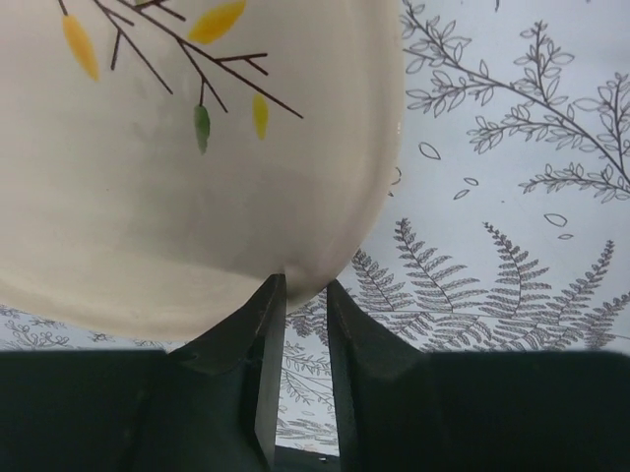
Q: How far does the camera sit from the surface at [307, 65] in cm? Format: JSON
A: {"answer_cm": 10.4}
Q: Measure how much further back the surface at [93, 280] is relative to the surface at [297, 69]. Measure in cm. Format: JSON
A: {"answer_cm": 6.9}
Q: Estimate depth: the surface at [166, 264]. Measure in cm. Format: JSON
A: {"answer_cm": 16.2}
